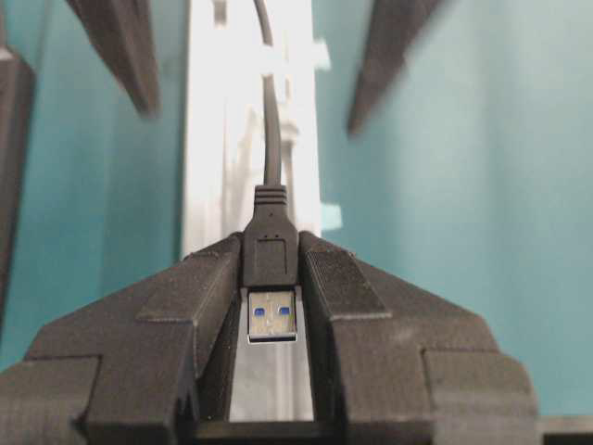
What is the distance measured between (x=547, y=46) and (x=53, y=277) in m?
0.28

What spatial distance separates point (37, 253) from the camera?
0.928 ft

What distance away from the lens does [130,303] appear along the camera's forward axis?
9.3 cm

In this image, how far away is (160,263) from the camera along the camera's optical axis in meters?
0.28

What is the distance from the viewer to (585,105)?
0.30 meters

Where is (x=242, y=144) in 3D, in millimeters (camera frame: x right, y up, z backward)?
(-20, 35, -280)

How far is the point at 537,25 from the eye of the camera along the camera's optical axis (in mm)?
321

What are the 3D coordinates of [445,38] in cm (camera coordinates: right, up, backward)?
(8.7, 9.8, -32.0)

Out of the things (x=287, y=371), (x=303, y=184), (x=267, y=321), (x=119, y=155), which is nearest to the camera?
(x=267, y=321)

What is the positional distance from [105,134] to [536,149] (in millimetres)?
219

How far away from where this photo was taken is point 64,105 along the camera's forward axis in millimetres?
311

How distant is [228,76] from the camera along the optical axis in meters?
0.29

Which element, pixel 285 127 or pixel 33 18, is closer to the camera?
pixel 285 127

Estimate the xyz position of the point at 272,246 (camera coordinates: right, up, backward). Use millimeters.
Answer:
(-3, -7, -153)

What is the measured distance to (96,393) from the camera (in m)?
0.07

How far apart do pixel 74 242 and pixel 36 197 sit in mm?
33

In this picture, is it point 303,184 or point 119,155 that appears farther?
point 119,155

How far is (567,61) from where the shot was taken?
0.31m

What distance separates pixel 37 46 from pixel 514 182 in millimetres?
263

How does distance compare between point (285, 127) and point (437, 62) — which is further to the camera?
point (437, 62)

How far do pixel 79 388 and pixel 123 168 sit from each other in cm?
23.8

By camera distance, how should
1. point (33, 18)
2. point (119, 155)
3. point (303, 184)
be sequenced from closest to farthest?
point (303, 184) < point (119, 155) < point (33, 18)

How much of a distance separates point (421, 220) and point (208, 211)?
0.10m
